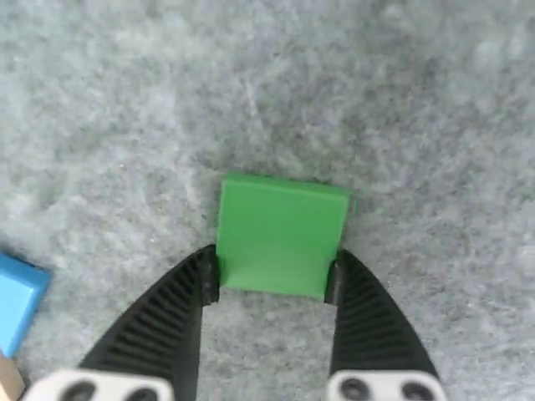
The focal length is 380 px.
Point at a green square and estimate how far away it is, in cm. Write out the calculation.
Position in the image: (282, 230)
Edge pixels: (217, 228), (340, 244)
Size in the image = sqrt((340 - 217)^2 + (244 - 228)^2) = 124 px
True size: about 3.7 cm
Depth = focal length * true size / size in the image = 380 * 3.7 / 124 = 11.3 cm
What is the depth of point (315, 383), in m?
0.147
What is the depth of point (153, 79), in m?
0.106
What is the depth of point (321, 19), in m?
0.100
